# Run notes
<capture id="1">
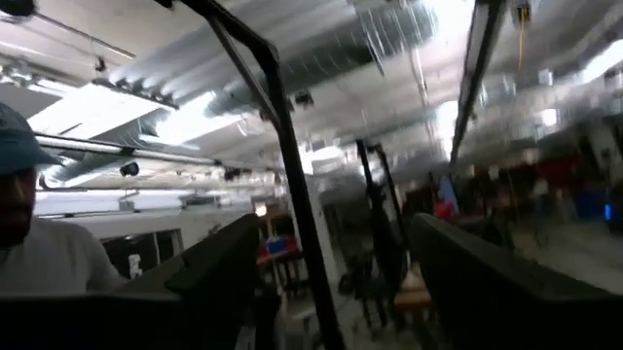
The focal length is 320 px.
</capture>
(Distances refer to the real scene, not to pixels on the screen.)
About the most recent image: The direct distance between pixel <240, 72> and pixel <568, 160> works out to 6.04 m.
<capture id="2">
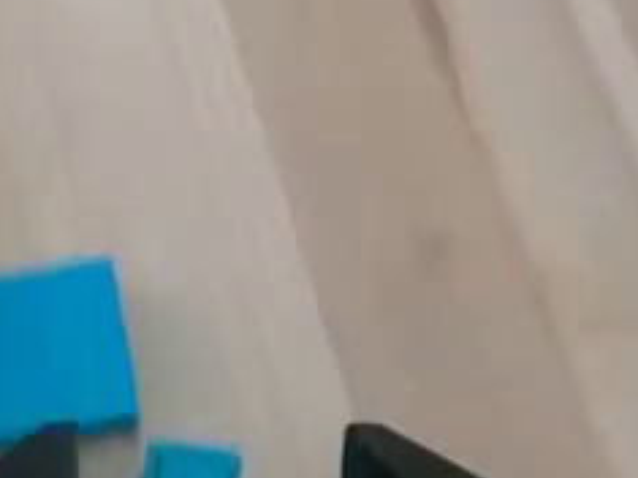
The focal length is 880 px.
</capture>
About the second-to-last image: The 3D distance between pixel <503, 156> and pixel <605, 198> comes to 1.52 m.
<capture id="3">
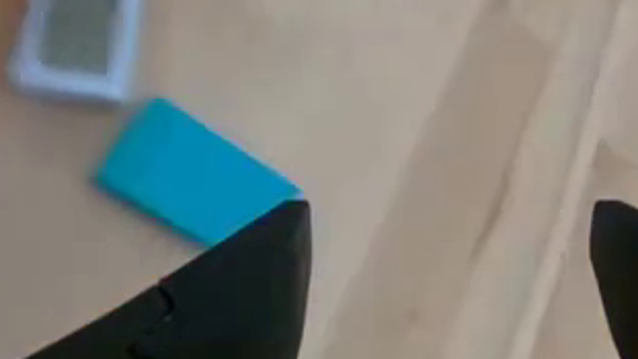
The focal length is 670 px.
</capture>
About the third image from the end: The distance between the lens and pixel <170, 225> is 5.01 m.
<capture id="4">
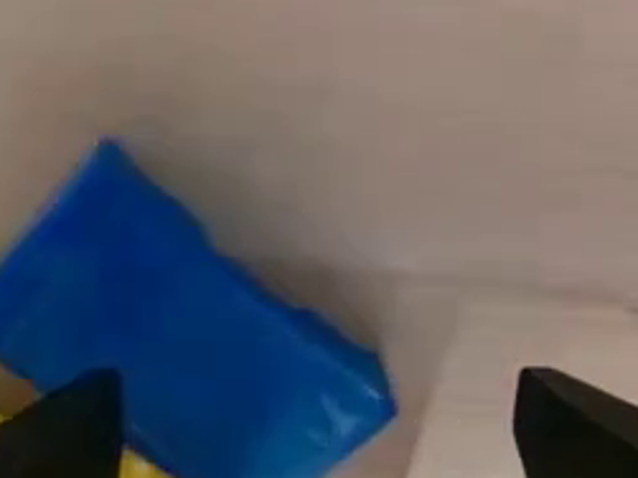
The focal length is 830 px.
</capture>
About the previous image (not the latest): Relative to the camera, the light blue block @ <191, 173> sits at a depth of 0.23 m.
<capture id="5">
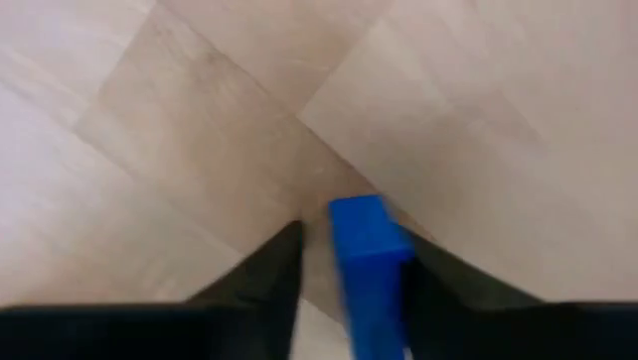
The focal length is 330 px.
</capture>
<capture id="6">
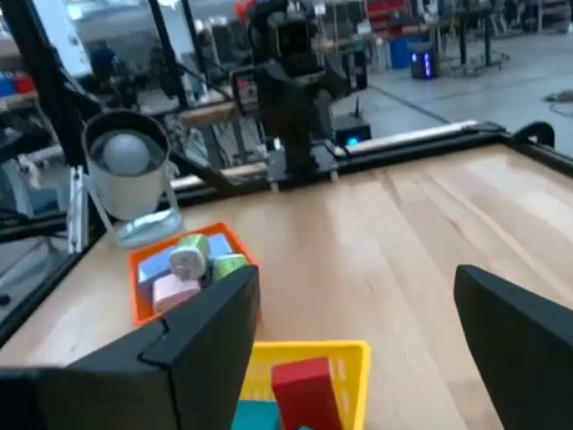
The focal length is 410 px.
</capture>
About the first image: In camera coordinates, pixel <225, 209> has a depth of 5.29 m.
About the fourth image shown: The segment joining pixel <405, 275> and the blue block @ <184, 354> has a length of 0.04 m.
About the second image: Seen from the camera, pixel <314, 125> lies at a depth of 0.21 m.
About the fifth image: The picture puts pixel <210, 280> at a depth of 0.11 m.
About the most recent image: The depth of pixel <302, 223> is 0.57 m.
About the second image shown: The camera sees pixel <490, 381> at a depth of 0.19 m.
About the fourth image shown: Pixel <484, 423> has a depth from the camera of 0.15 m.
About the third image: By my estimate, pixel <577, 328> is 0.31 m from the camera.
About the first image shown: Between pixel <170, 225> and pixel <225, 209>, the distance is 0.87 m.
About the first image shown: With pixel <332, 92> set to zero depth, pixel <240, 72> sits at -3.02 m.
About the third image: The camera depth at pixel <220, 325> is 0.07 m.
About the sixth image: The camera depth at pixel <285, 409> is 0.23 m.
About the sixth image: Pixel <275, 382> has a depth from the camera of 0.23 m.
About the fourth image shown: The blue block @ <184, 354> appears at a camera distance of 0.12 m.
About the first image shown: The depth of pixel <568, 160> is 4.99 m.
